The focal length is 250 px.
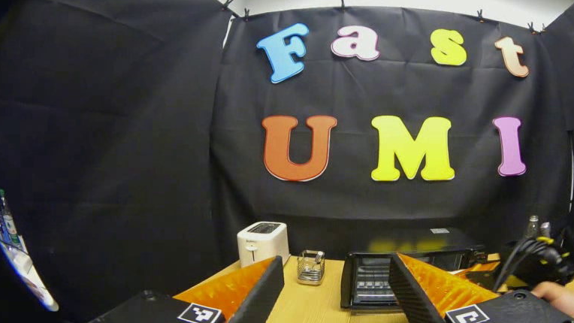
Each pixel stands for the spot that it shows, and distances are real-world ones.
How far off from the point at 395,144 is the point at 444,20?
81.9 centimetres

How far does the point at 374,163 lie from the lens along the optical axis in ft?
2.737

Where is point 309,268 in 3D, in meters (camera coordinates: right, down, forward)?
(0.049, 0.338, 0.607)

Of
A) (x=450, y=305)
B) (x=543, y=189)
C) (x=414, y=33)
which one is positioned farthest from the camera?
(x=414, y=33)

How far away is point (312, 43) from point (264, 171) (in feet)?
2.242

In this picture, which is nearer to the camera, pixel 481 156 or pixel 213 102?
pixel 481 156

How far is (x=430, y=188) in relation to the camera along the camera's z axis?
0.754 metres

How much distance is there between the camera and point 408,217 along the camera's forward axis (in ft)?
2.510

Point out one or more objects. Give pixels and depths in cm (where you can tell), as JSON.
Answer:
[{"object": "toaster", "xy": [263, 243], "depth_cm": 63.0}, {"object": "oven", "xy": [382, 273]}]

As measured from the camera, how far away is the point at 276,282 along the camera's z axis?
0.427 ft

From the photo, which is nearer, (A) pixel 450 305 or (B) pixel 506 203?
(A) pixel 450 305

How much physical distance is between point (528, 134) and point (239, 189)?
50.02 inches

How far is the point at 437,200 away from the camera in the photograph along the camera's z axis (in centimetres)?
73.8

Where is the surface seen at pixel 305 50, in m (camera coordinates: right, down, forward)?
(0.060, -0.566, 0.979)

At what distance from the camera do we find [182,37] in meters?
0.814

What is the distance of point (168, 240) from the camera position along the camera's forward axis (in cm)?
78.3

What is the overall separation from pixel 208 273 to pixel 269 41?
1.220 m

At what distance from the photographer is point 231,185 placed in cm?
98.0
